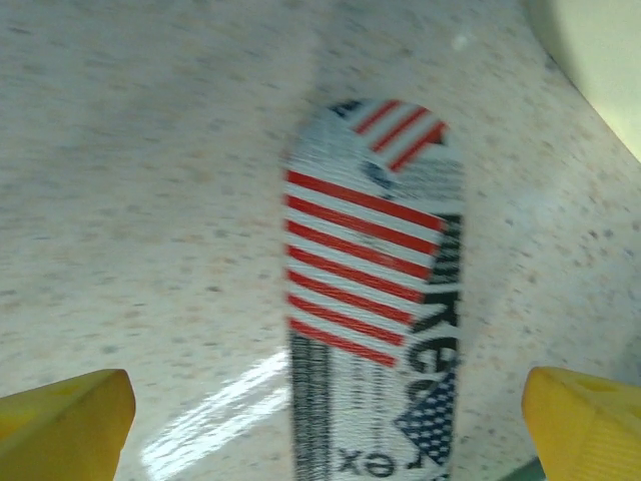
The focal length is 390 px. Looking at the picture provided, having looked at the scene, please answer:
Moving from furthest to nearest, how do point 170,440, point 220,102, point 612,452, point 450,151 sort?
point 170,440 > point 220,102 > point 450,151 > point 612,452

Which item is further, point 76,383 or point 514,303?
point 514,303

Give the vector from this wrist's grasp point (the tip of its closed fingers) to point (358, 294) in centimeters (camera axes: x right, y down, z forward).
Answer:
(1.0, -1.9, 3.4)

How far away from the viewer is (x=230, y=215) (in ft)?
0.505

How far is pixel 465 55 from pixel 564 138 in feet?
0.176

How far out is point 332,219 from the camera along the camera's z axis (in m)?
0.125

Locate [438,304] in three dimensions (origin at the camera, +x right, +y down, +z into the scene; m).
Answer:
(0.037, 0.019, 0.126)

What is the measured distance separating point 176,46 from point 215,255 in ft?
0.258

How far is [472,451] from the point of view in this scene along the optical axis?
181 mm

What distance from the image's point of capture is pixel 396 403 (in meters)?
0.131

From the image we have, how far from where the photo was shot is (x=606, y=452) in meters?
0.068

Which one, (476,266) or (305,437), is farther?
(476,266)

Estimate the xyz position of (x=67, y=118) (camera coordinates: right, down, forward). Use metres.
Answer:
(-0.094, -0.046, 0.143)

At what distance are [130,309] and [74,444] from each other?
3.51 inches

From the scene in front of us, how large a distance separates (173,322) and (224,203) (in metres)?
0.053

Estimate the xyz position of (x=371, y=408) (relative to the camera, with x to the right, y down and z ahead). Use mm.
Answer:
(17, 56, 133)

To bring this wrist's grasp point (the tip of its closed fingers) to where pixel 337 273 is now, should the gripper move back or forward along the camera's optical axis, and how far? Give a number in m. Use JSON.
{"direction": "forward", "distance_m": 0.034}

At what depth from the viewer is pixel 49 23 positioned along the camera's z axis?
0.138 metres

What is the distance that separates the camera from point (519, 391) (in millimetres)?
178

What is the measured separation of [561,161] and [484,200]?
0.036 m

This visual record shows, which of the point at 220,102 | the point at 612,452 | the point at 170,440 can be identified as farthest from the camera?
the point at 170,440

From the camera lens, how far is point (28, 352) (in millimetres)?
157

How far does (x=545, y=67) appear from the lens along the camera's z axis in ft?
0.504

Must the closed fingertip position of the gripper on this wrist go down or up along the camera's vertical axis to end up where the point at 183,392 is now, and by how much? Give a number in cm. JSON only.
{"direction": "down", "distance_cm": 2.8}

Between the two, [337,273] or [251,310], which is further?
[251,310]

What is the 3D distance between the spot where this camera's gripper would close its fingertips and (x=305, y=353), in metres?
0.043

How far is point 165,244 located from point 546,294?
16.2 cm
